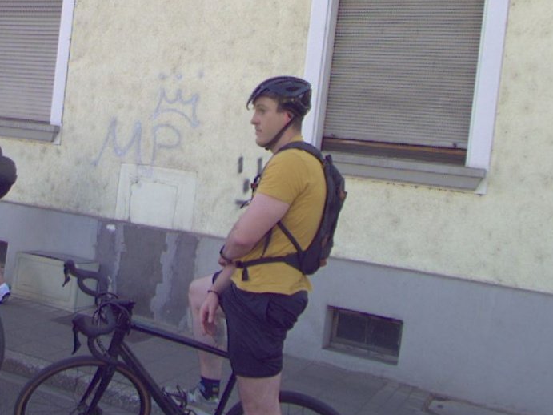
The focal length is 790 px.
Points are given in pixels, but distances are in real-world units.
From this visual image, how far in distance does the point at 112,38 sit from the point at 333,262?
493cm

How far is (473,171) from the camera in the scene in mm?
6451

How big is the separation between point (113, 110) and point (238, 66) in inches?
53.6

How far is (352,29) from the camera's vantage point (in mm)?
7051

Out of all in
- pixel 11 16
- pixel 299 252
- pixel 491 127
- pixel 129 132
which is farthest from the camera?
pixel 11 16

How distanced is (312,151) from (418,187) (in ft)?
11.4

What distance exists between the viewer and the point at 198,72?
734 centimetres

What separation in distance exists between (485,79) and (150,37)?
2997mm

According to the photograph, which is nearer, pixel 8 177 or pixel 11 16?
pixel 8 177

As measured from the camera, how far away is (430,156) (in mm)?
6837

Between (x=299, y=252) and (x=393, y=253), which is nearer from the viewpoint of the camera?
(x=299, y=252)

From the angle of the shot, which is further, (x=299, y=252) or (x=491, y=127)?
(x=491, y=127)

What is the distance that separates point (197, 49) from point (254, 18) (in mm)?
596

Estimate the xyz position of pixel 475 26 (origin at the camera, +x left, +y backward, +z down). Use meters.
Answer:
(-1.54, -6.73, -1.39)

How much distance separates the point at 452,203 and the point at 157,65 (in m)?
2.90

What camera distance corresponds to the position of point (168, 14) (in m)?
7.42

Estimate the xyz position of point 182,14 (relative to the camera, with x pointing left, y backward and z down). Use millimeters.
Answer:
(884, -7385, -1746)

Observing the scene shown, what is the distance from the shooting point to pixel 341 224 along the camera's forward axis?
339 centimetres

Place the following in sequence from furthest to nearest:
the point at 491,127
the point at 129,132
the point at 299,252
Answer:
the point at 129,132, the point at 491,127, the point at 299,252

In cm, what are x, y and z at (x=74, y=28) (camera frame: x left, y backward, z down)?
(203, -776, -175)

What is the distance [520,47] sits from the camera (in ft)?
21.3

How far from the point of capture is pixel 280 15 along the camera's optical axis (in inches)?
277

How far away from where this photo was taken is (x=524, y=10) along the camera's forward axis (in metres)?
6.48
